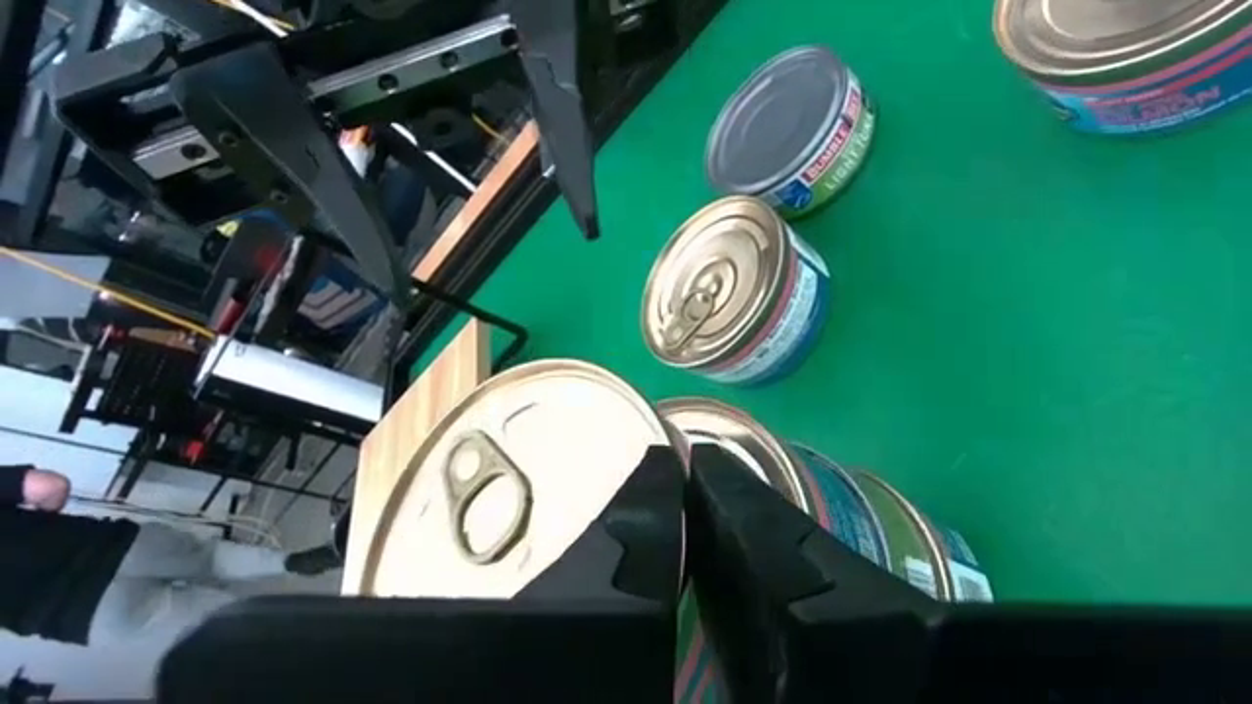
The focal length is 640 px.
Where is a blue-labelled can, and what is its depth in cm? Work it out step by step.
Location: (736, 292)
Opposite edges: (710, 378), (768, 205)
Size in the image = √((768 - 710)² + (378 - 205)²) = 182 px
Real size ≈ 8.0 cm
Distance from the camera = focal length × real size / size in the image = 640 × 8.0 / 182 = 28.1 cm
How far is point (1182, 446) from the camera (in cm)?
17.7
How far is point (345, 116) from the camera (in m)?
0.197
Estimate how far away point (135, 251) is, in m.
3.458
